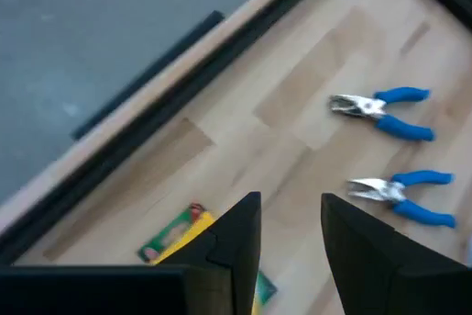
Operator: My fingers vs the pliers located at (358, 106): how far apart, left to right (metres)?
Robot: right by 0.099
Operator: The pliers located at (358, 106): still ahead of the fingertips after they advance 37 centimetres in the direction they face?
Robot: No
